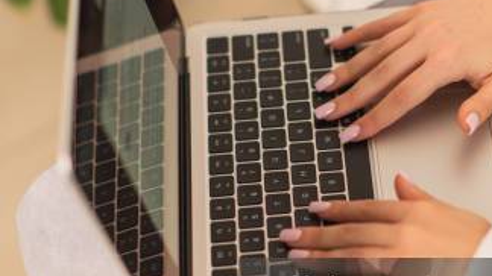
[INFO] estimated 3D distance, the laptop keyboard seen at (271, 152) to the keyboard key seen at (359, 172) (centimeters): 6.7
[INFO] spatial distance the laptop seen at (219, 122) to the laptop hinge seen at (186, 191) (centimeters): 6.6
